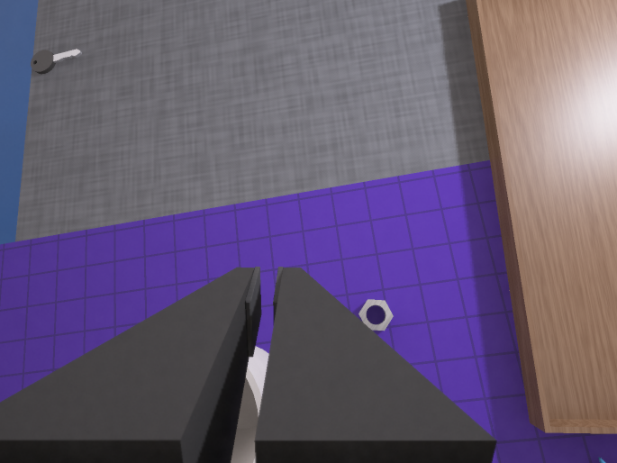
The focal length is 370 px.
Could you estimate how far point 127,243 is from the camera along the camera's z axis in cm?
28.8

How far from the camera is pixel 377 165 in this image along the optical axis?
27.4cm

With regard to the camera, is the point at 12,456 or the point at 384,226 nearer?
the point at 12,456

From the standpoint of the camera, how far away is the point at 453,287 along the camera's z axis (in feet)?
0.81

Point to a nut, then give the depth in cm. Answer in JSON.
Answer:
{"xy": [385, 309], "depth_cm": 24.0}

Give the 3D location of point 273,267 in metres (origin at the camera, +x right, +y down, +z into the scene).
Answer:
(-0.025, 0.026, 0.268)

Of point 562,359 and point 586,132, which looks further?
point 586,132

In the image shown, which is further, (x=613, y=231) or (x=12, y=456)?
(x=613, y=231)

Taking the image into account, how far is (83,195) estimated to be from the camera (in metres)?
0.30

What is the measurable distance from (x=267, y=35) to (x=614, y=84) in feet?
0.86

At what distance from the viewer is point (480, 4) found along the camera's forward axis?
27.0cm

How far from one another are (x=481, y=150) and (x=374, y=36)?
0.13 meters

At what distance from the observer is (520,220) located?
0.816ft

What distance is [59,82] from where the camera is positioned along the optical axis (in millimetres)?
334

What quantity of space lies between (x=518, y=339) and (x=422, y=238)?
8.5cm

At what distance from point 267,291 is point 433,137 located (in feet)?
0.54

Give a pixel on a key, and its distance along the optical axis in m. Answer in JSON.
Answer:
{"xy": [49, 59], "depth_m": 0.337}

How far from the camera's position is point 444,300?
0.25 metres

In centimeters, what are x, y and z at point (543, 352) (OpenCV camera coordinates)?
(14.4, 7.5, 22.9)
